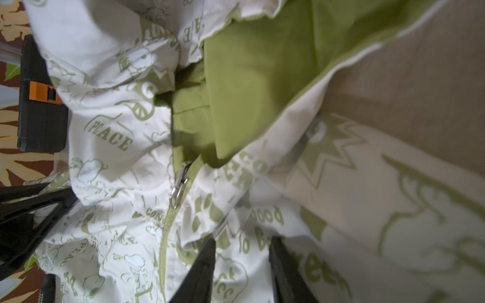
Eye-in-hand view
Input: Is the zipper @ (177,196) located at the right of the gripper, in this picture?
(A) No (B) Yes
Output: A
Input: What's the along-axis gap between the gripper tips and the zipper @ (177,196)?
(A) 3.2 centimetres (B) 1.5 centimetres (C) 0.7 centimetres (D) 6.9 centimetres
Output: A
